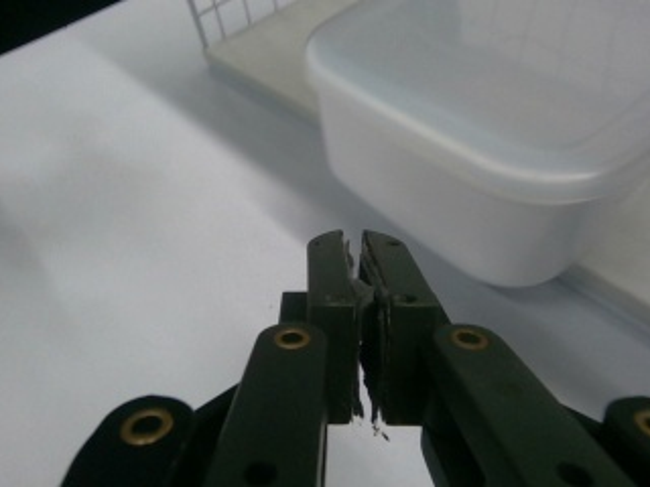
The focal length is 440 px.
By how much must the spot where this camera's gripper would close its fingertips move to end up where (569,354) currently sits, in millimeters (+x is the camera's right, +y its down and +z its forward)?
(87, 36, 56)

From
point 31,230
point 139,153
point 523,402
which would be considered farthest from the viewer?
point 139,153

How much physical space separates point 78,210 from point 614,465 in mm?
266

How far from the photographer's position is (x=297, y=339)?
7.1 centimetres

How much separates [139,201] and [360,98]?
150 millimetres

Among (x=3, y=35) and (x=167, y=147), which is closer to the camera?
(x=167, y=147)

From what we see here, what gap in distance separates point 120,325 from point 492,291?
165mm

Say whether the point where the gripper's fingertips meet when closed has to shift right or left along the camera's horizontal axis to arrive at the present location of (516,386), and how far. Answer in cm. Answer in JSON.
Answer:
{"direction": "right", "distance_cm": 1.9}

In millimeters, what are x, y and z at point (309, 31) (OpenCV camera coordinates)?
(-11, -148, 306)

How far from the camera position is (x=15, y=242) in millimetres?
237

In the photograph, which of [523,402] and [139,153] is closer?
[523,402]

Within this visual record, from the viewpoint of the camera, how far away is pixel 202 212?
0.770 feet

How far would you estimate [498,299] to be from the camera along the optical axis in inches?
7.32

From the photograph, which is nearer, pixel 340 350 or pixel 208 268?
pixel 340 350

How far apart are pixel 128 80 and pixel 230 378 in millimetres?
252

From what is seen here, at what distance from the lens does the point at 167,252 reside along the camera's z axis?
0.220 metres

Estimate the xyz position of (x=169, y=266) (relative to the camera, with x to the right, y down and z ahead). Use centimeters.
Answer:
(-7.6, 1.1, 21.5)

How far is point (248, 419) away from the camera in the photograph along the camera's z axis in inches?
2.05

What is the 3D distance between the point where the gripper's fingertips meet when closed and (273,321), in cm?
8.8

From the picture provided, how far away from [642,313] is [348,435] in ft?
0.386

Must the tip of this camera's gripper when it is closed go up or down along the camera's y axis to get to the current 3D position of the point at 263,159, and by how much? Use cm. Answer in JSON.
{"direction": "up", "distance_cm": 5.5}

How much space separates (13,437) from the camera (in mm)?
173

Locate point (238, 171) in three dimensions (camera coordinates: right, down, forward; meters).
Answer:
(-0.049, -0.041, 0.250)

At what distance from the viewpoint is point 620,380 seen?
0.530 feet

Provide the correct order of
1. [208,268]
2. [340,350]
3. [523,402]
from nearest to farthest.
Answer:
[523,402]
[340,350]
[208,268]

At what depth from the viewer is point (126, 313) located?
0.662ft

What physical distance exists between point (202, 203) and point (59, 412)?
11.7cm
